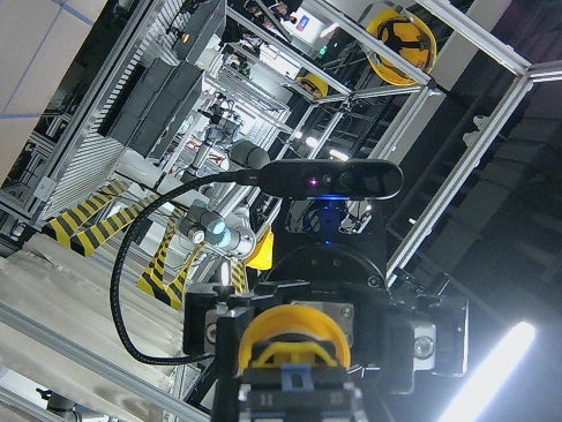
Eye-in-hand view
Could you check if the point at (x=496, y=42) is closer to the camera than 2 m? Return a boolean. true
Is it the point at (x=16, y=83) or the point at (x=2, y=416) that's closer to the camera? The nearer one is the point at (x=16, y=83).
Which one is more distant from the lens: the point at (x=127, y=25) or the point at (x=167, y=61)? My answer is the point at (x=167, y=61).
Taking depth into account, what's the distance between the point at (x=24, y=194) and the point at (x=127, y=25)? 0.70 m or so.
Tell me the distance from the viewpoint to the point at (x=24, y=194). Roughly 1.88 m.
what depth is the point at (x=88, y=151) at 2.10 m or so.
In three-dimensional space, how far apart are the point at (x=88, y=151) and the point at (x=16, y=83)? Close to 1.16 m.
